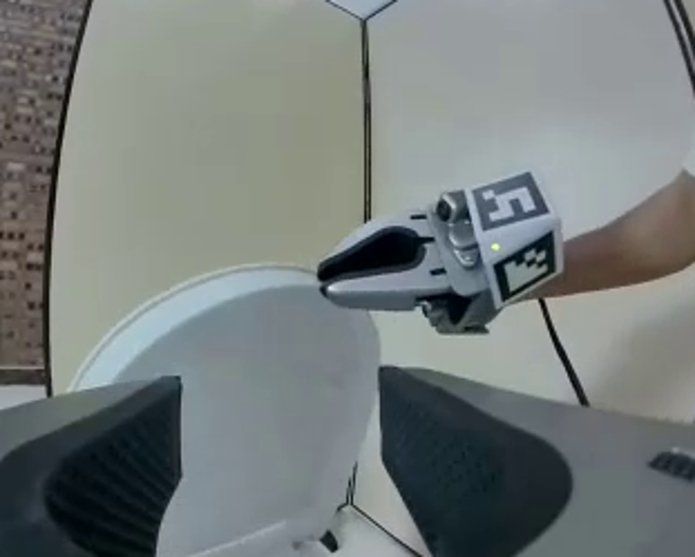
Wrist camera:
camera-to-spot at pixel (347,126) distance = 0.980 m.
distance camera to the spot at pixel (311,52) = 0.860 m.
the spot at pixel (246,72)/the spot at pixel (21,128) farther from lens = The spot at pixel (21,128).
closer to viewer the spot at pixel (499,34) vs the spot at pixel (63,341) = The spot at pixel (63,341).
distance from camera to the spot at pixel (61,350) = 0.546 m.
